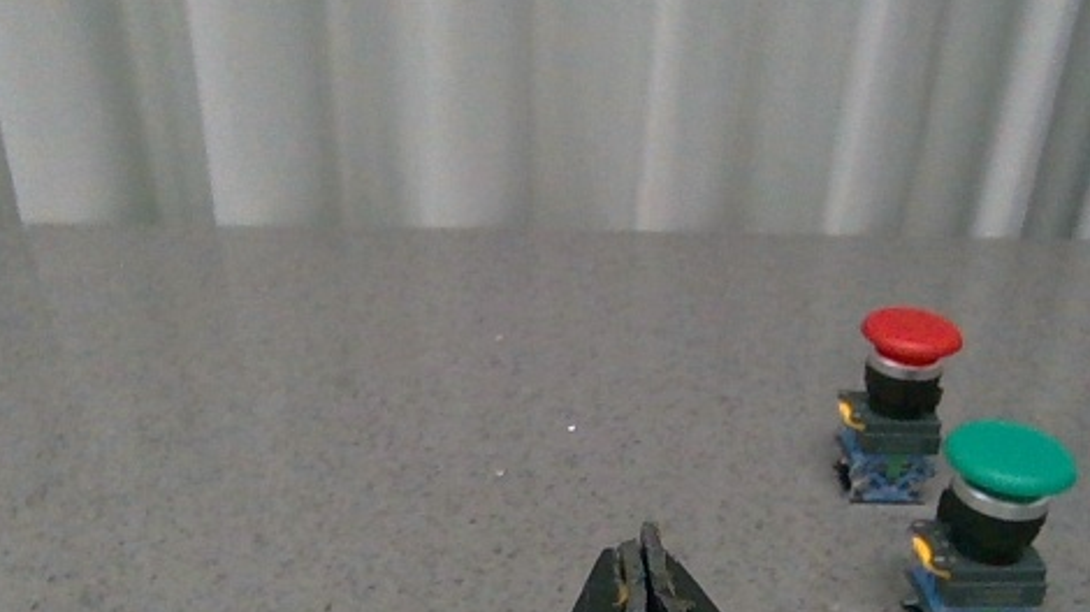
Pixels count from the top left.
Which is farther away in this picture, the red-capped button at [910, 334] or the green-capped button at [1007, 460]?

the red-capped button

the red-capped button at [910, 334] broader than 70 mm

no

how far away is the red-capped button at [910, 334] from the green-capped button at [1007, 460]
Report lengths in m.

0.090 m

